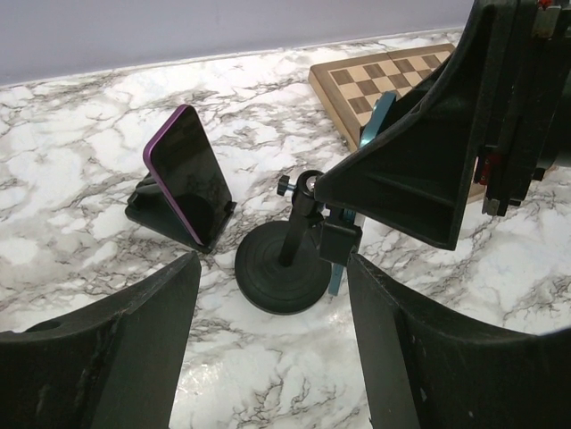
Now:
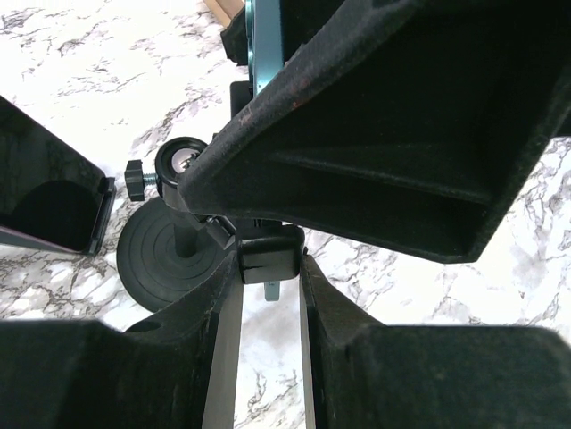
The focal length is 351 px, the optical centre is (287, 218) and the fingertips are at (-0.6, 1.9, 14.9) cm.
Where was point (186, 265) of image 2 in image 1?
[284, 272]
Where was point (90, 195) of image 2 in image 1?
[213, 212]
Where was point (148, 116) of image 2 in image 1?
[267, 169]
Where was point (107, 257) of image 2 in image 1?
[215, 257]
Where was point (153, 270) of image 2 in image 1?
[260, 271]
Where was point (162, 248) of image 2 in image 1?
[269, 257]
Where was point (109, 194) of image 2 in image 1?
[230, 213]
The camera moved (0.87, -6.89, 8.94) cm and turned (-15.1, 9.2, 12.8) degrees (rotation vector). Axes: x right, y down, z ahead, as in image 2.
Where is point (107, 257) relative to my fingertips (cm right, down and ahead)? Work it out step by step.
In image 1: (215, 257)
Lens distortion: small
With the camera's turn undone = (215, 257) rotated by (15.1, -9.2, -12.8) degrees = (155, 186)
Shift in y = 186 - 257 = -71 px
Pixels from centre = 186 - 218 = -32 px
Depth = (focal length * move down - pixels from centre * move ahead) / shift = (351 * (-6.89) - (-32) * 8.94) / (-71) = (-2418.39 - (-286.08)) / (-71) = -2132.31 / (-71) = 30.0 cm
Right of the camera ≈ -15.6 cm
Down from the camera ≈ 3.4 cm
Offset = (right, down, depth) - fingertips = (-15.6, 3.4, 30.0) - (-0.6, 1.9, 14.9) = (-15.0, 1.5, 15.1) cm
Between the fingers? no
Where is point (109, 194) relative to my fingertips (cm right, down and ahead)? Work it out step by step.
In image 1: (230, 213)
Lens distortion: small
With the camera's turn undone = (230, 213) rotated by (15.1, -9.2, -12.8) degrees = (157, 137)
Shift in y = 137 - 194 = -57 px
Pixels from centre = 137 - 218 = -81 px
Depth = (focal length * move down - pixels from centre * move ahead) / shift = (351 * (-6.89) - (-81) * 8.94) / (-57) = (-2418.39 - (-724.14)) / (-57) = -1694.25 / (-57) = 29.7 cm
Right of the camera ≈ -15.2 cm
Down from the camera ≈ -2.1 cm
Offset = (right, down, depth) - fingertips = (-15.2, -2.1, 29.7) - (-0.6, 1.9, 14.9) = (-14.6, -4.0, 14.8) cm
Between the fingers? no
